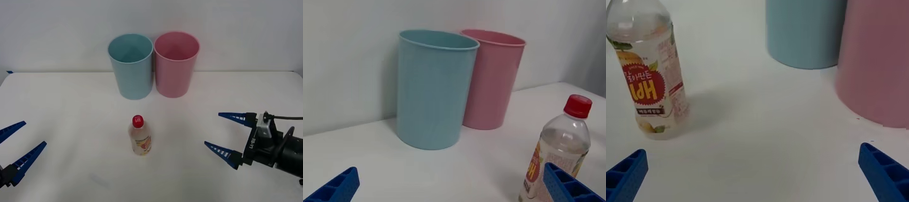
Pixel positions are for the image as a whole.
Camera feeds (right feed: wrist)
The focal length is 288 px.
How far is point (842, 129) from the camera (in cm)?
36.6
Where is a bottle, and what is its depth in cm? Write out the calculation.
Location: (645, 55)
Opposite edges: (617, 56), (674, 35)
Size in the image = √((674 − 617)² + (56 − 35)²) = 61 px
True size ≈ 6.1 cm
Depth = focal length × true size / size in the image = 288 × 6.1 / 61 = 28.8 cm
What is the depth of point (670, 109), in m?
0.337
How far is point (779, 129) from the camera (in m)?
0.368
